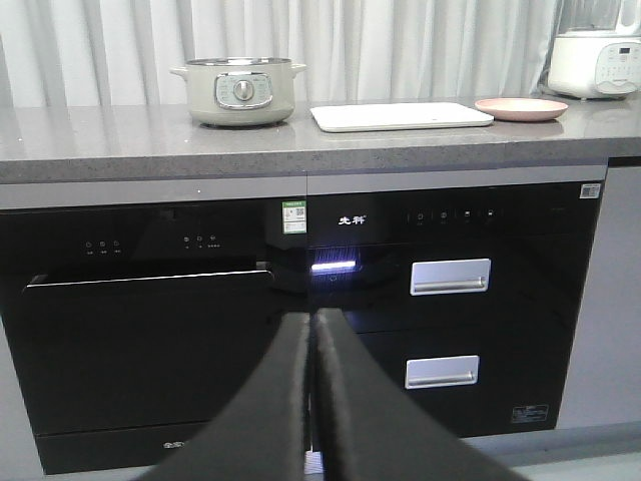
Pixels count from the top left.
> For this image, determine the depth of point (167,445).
about 110.3cm
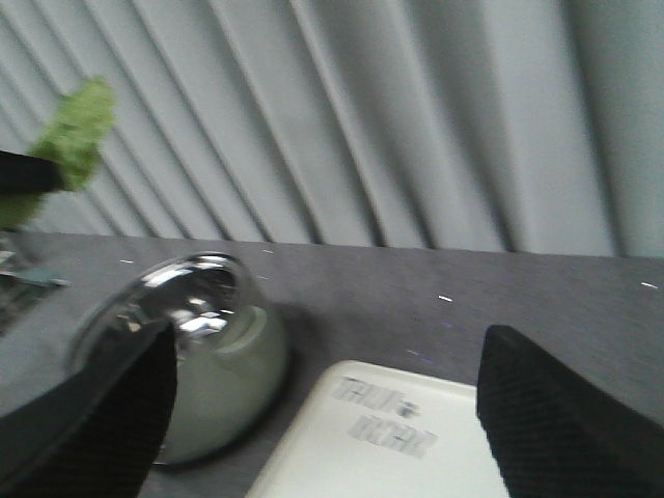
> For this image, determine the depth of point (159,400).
about 10.8cm
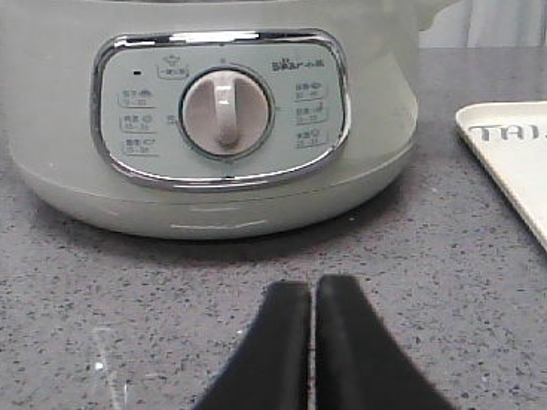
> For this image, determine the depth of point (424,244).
about 39.0cm
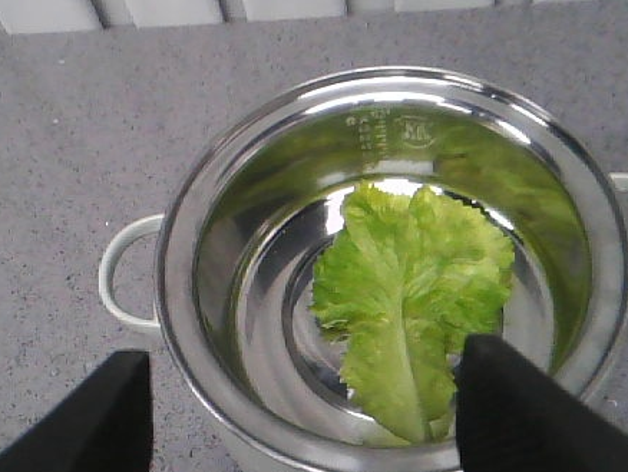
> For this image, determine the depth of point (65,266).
about 54.9cm
